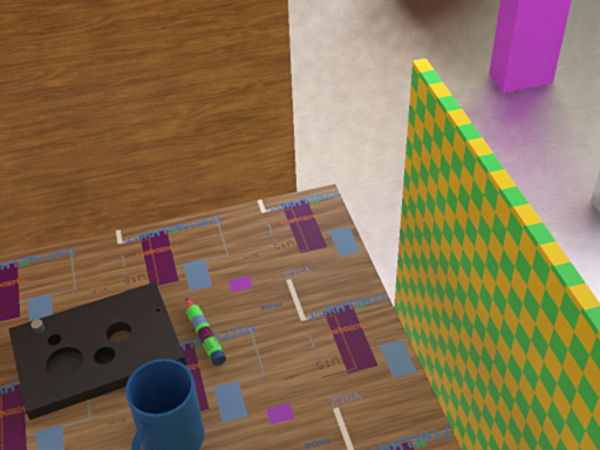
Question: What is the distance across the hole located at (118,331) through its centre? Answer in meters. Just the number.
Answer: 0.03

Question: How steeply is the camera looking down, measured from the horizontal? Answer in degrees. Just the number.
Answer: 45

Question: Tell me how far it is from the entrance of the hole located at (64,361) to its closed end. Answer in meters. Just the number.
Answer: 0.01

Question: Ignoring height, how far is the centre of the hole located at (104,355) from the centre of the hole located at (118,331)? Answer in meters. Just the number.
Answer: 0.04

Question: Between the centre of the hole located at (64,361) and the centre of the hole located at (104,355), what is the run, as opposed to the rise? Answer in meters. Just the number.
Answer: 0.05

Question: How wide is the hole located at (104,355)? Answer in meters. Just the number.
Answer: 0.03

